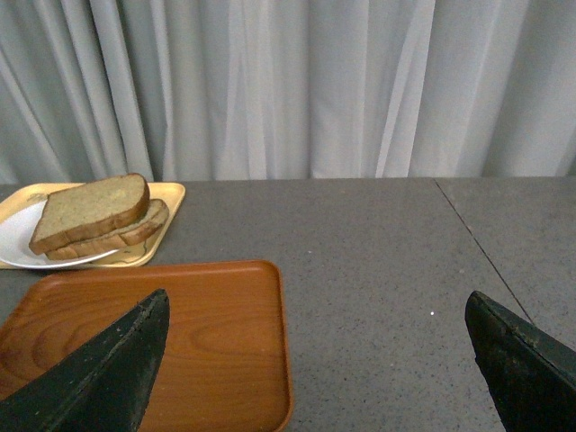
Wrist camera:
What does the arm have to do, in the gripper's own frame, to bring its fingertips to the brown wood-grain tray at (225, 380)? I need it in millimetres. Measured from the fingertips in gripper coordinates, the brown wood-grain tray at (225, 380) lies 68 millimetres left, 232 millimetres down and 141 millimetres forward.
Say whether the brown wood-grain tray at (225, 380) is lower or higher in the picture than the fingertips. The brown wood-grain tray at (225, 380) is lower in the picture.
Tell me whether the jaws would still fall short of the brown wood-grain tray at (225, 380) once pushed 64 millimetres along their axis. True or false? true
